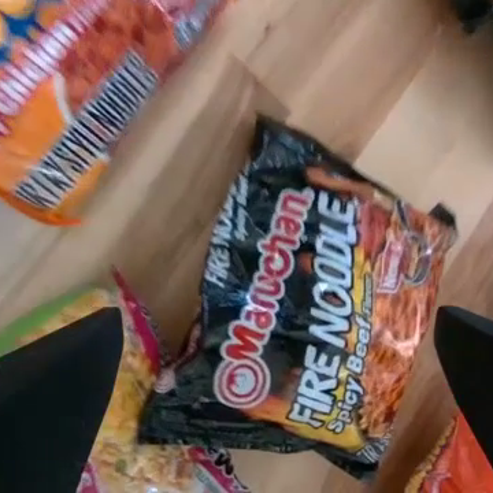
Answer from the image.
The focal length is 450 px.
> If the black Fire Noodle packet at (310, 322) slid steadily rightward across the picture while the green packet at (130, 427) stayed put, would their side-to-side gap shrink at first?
no
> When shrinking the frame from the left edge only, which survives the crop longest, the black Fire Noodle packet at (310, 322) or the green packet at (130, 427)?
the black Fire Noodle packet
